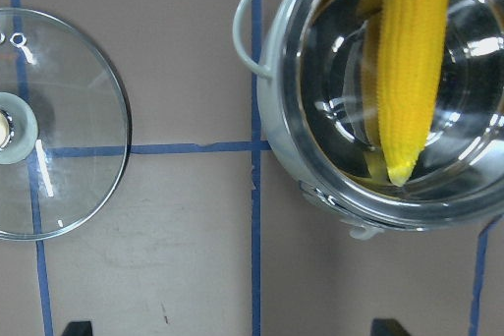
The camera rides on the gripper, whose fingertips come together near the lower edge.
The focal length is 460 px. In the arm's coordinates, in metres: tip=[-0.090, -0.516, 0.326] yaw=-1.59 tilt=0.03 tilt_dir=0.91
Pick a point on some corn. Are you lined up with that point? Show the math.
Corn: pixel (413, 10)
Spot straight below the gripper: (224, 198)
Gap right in the image: about 0.145 m
Gap up in the image: about 0.159 m
Image right, in the arm's axes = (cos(yaw), sin(yaw)) = (cos(-1.59), sin(-1.59)) = (-0.019, -1.000)
Image up, in the arm's axes = (-sin(yaw), cos(yaw)) = (1.000, -0.019)
Move = gap right * image right + gap up * image up = 0.145 * (-0.019, -1.000) + 0.159 * (1.000, -0.019) = (0.156, -0.148) m
New position = tip + move = (-0.090, -0.516) + (0.156, -0.148) = (0.066, -0.664) m
Length of the move = sqrt(0.156^2 + (-0.148)^2) = 0.215 m
Lined up (within 0.02 m)? 0.215 >= 0.02, so no
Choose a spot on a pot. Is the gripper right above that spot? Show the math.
Pot: pixel (317, 113)
Spot straight below the gripper: (224, 198)
Gap right in the image: about 0.085 m
Gap up in the image: about 0.085 m
Image right, in the arm's axes = (cos(yaw), sin(yaw)) = (cos(-1.59), sin(-1.59)) = (-0.019, -1.000)
Image up, in the arm's axes = (-sin(yaw), cos(yaw)) = (1.000, -0.019)
Move = gap right * image right + gap up * image up = 0.085 * (-0.019, -1.000) + 0.085 * (1.000, -0.019) = (0.083, -0.087) m
New position = tip + move = (-0.090, -0.516) + (0.083, -0.087) = (-0.007, -0.603) m
Length of the move = sqrt(0.083^2 + (-0.087)^2) = 0.120 m
Lined up (within 0.02 m)? 0.120 >= 0.02, so no
